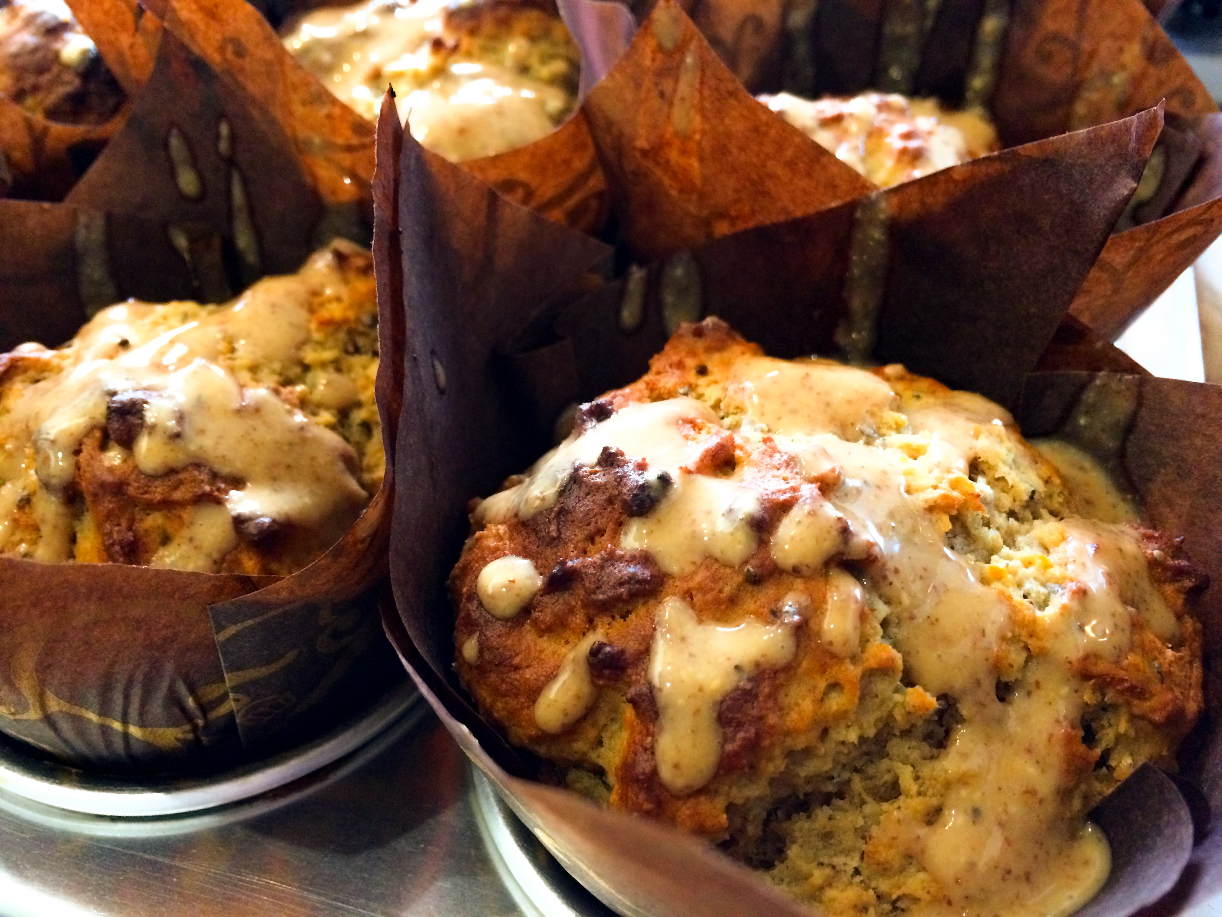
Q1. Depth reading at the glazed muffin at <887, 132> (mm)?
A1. 288

